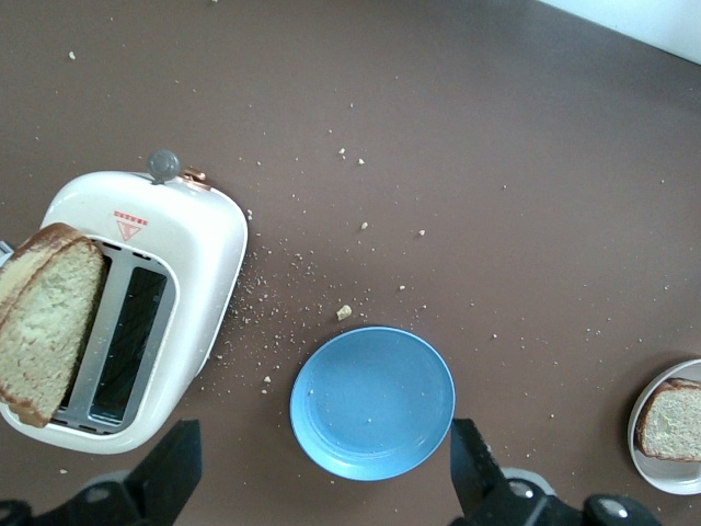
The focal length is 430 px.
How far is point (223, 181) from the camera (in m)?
0.461
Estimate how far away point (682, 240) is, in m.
0.534
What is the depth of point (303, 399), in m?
0.507
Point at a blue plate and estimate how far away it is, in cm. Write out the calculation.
Position in the image: (374, 395)
Edges: (290, 403), (454, 403)
Apparent size = 454 - 290 = 164 px
Physical size ≈ 19.6 cm
Distance = focal length · physical size / apparent size = 430 · 19.6 / 164 = 51.4 cm
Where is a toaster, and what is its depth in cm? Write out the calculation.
Position in the image: (171, 236)
Edges: (94, 453), (163, 151)
Apparent size = √((163 - 94)² + (453 - 151)²) = 310 px
Physical size ≈ 24.2 cm
Distance = focal length · physical size / apparent size = 430 · 24.2 / 310 = 33.6 cm
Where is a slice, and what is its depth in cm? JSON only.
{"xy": [52, 279], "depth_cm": 25.7}
